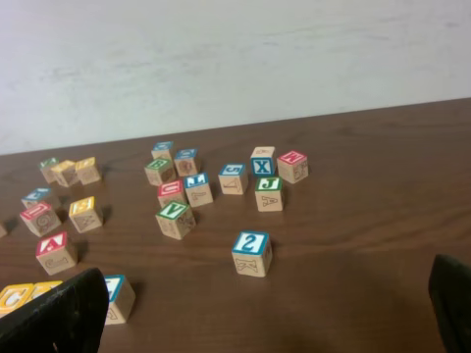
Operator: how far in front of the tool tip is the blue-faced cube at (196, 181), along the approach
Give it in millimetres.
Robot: About 297 millimetres
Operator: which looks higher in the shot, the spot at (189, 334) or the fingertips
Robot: The fingertips
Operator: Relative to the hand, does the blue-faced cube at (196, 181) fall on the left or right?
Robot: Left
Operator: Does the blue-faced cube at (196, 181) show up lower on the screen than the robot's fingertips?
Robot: No
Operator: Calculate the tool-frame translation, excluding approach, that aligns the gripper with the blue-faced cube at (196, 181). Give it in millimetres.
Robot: 83 millimetres left, then 107 millimetres down
